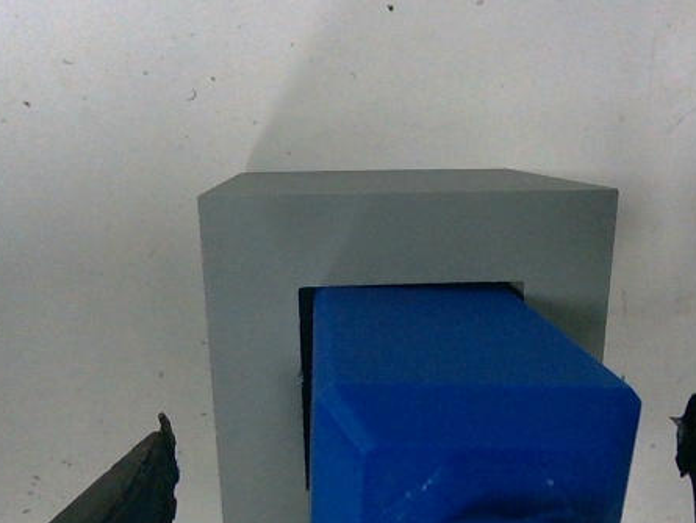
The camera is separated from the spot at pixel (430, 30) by 195 mm.
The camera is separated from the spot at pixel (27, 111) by 192 mm.
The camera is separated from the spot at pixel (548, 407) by 81 mm.
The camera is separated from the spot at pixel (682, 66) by 206 mm.
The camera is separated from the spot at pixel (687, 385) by 232 mm.
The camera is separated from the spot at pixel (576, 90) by 203 mm.
